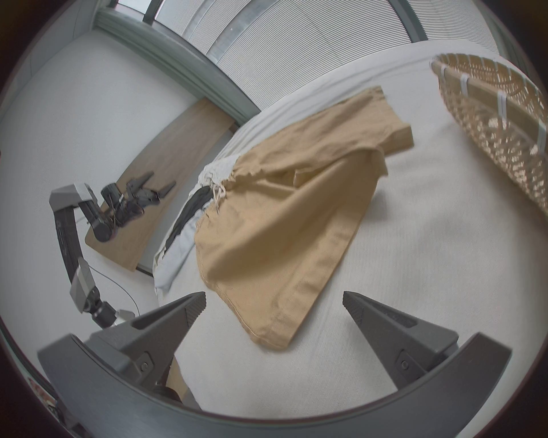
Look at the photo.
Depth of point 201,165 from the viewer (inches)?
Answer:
41 inches.
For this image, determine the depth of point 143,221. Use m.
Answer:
0.75 meters.
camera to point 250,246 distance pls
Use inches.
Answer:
7 inches.
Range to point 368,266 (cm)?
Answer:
11 centimeters.
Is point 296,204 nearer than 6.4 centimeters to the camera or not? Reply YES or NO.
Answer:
NO.
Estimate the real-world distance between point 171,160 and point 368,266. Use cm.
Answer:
121 centimeters.
